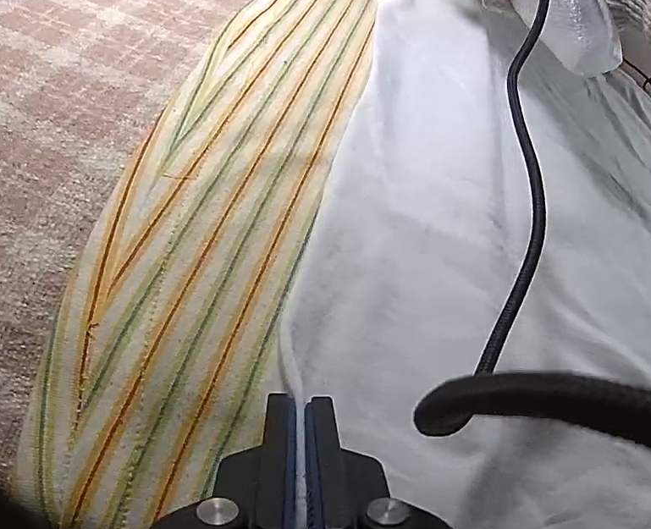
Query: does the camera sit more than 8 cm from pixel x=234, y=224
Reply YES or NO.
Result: YES
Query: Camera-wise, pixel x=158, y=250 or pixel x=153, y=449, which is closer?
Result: In the depth comparison of pixel x=158, y=250 and pixel x=153, y=449, the closer one is pixel x=153, y=449.
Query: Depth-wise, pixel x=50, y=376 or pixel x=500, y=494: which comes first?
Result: In this photo, of pixel x=50, y=376 and pixel x=500, y=494, the one closer to the camera is pixel x=50, y=376.
